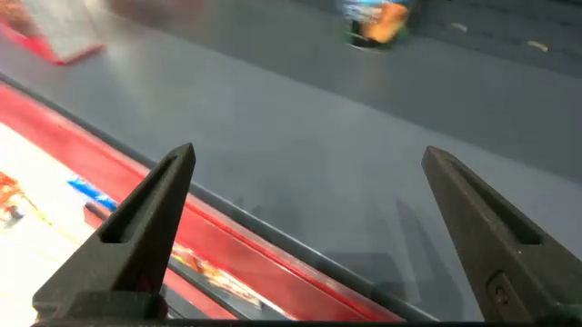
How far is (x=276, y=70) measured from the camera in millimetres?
324

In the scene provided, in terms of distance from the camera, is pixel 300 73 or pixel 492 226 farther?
pixel 300 73

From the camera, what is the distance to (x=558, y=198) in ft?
0.726

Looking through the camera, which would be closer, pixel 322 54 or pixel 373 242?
pixel 373 242

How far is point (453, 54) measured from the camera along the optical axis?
1.162 ft

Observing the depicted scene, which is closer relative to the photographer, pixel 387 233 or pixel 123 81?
pixel 387 233

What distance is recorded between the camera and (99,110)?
0.903ft

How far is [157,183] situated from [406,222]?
6.53 inches

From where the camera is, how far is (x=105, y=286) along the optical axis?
63 millimetres

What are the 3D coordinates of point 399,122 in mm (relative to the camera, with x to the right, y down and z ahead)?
(101, -37, 272)

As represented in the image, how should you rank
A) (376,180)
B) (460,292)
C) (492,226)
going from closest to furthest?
(492,226)
(460,292)
(376,180)

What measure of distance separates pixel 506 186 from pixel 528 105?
12.2 cm

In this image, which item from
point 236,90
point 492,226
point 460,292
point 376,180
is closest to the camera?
point 492,226

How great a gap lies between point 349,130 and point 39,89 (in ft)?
1.011

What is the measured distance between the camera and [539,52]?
343 mm

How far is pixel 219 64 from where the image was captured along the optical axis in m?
0.329

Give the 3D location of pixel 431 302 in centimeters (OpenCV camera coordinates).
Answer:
(8.2, 8.1, 17.0)

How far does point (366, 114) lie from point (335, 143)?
0.168ft

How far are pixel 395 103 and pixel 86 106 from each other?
295mm

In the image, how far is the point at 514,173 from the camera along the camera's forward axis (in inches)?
9.29

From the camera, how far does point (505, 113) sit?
0.285 m

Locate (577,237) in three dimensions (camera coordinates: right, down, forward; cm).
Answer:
(19.6, 5.1, 20.1)

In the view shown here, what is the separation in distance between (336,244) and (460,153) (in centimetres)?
14.0
